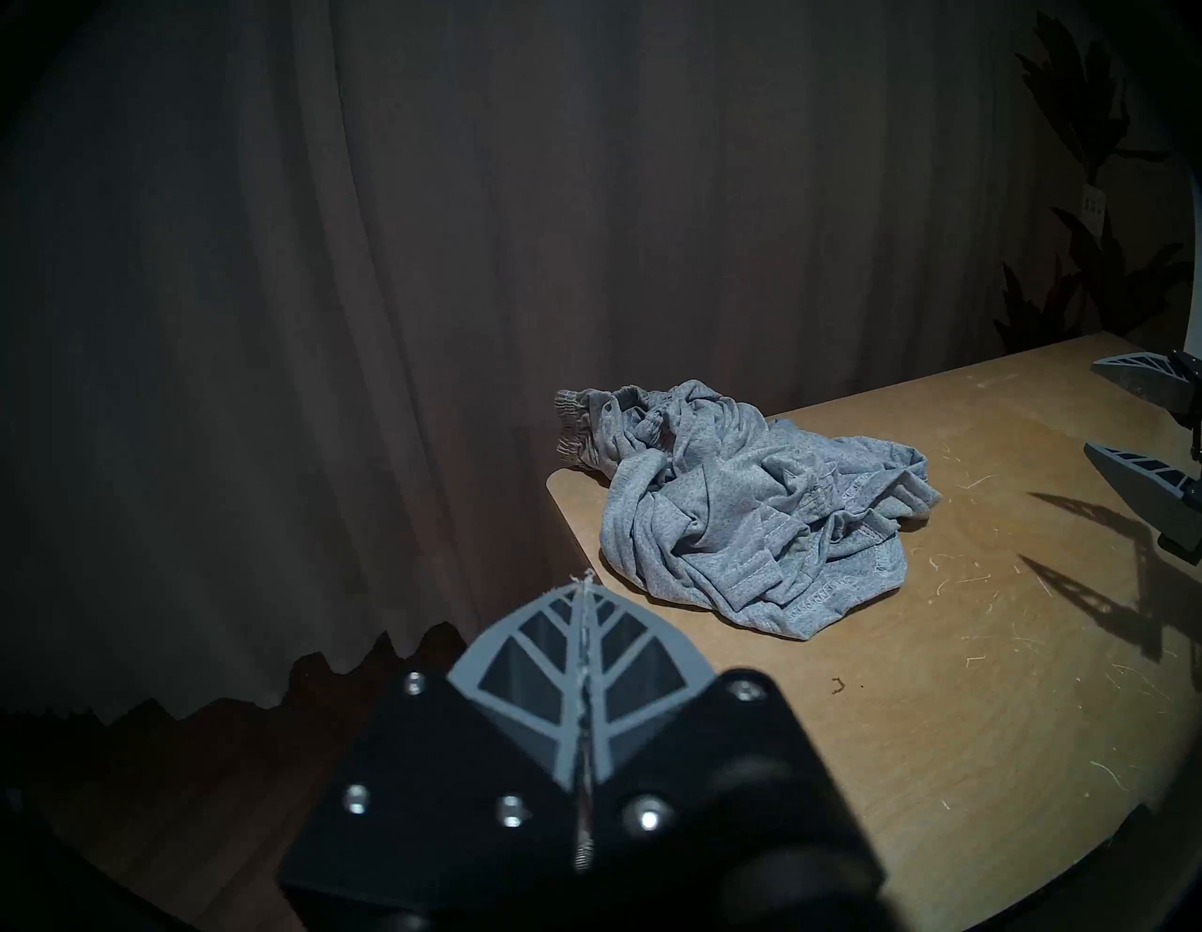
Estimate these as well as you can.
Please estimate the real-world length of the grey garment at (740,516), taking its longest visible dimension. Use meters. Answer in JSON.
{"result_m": 0.23}
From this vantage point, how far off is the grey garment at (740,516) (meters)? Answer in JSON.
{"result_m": 0.23}
